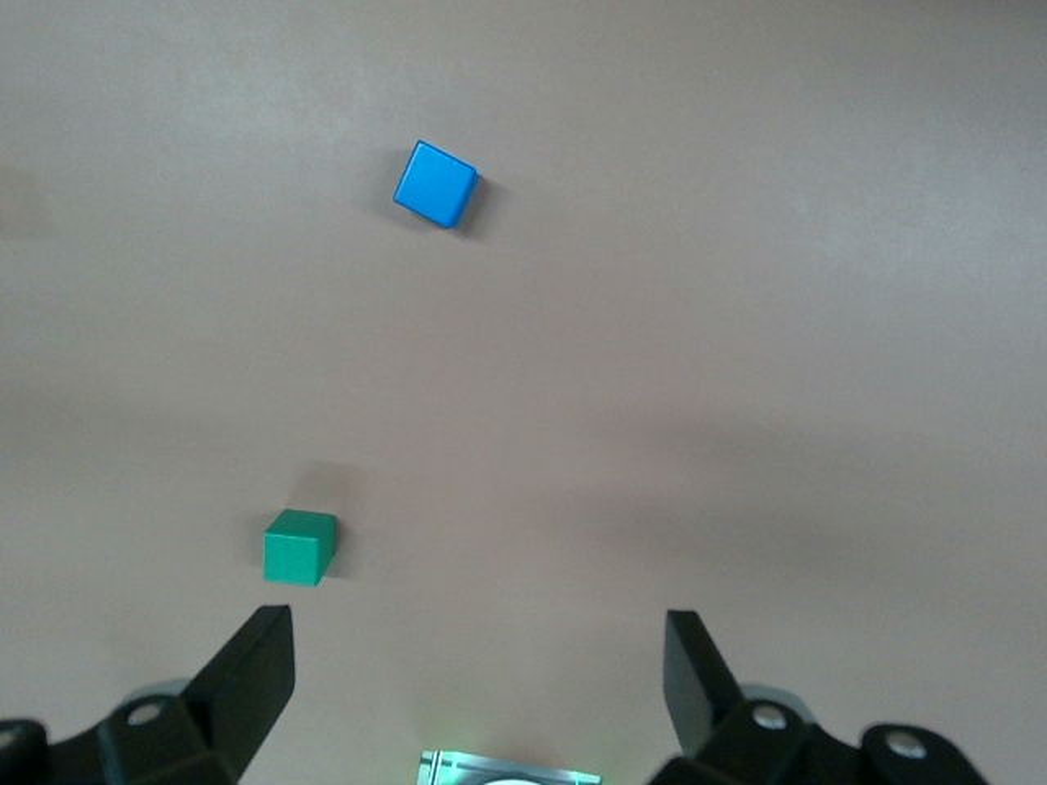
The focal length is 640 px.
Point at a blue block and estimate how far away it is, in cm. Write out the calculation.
Location: (434, 188)
Edge pixels: (405, 170), (466, 201)
Size in pixels = √((466 - 405)² + (201 - 170)²) = 68 px
True size ≈ 5.1 cm
Depth = focal length · true size / size in pixels = 640 · 5.1 / 68 = 48.0 cm
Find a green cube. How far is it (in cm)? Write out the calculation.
Location: (300, 538)
Edge pixels: (294, 582), (302, 511)
Size in pixels = √((302 - 294)² + (582 - 511)²) = 71 px
True size ≈ 6.5 cm
Depth = focal length · true size / size in pixels = 640 · 6.5 / 71 = 58.6 cm
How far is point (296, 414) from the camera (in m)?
0.58
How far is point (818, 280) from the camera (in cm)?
55.0
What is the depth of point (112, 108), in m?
0.51
